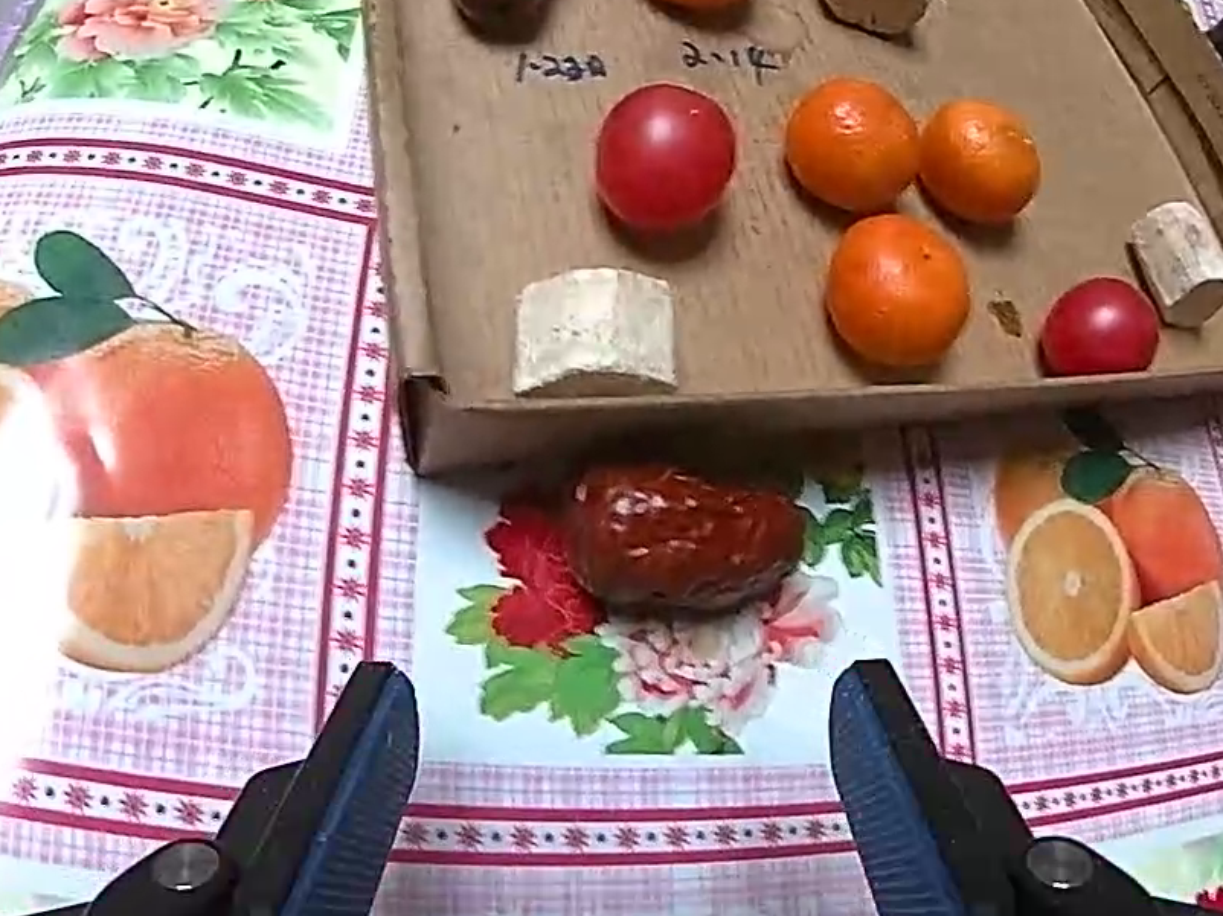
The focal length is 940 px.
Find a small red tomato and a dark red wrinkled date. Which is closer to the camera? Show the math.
Small red tomato: pixel (664, 159), depth ≈ 18.4 cm
Dark red wrinkled date: pixel (654, 537), depth ≈ 15.6 cm
Depths: 15.6 < 18.4
Answer: dark red wrinkled date
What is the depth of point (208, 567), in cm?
14.8
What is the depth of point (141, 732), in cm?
13.3
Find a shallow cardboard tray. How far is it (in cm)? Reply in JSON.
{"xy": [1052, 14], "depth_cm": 31.4}
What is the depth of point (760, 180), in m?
0.221
